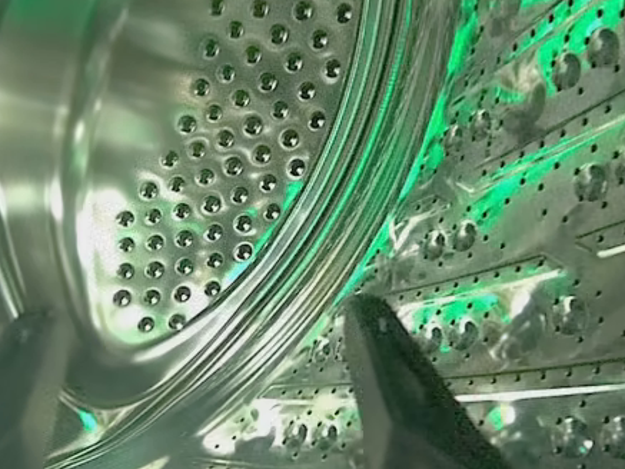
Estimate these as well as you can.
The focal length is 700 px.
Operator: Say whether the surface at column 429, row 219 is located less than 0.1 metres from the camera that shot this. Answer yes or no.
Robot: no
Operator: How far from the camera would you say the surface at column 476, row 79 is? Answer in a sentence.
Robot: The surface at column 476, row 79 appears at a camera distance of 0.292 metres.
Operator: what is distance of the surface at column 448, row 220 to the camera
Answer in a sentence.
Robot: The surface at column 448, row 220 has a depth from the camera of 0.303 metres.
Operator: Between the surface at column 485, row 278 and the surface at column 621, row 306, which is nearer the lens? Answer in a sentence.
Robot: Checking the surface at column 621, row 306 against the surface at column 485, row 278, the one with less depth is the surface at column 621, row 306.
Operator: Is distance camera to the surface at column 499, row 25 smaller than 0.19 metres? Answer yes or no.
Robot: no
Operator: Quick one: depth of the surface at column 398, row 268? Answer in a sentence.
Robot: The camera depth at the surface at column 398, row 268 is 0.320 metres.
